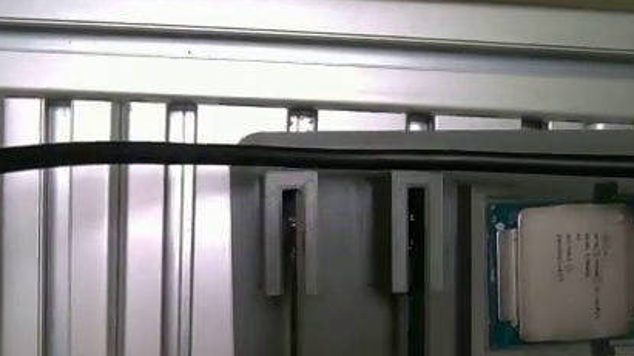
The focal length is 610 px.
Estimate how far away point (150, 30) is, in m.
0.196
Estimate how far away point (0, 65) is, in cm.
19.2
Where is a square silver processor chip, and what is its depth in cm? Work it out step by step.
Location: (566, 276)
Edges: (497, 276), (632, 269)
Size in pixels = √((632 − 497)² + (276 − 269)²) = 135 px
Actual size ≈ 4.3 cm
Depth = focal length × actual size ÷ size in pixels = 610 × 4.3 ÷ 135 = 19.4 cm
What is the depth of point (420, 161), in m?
0.183
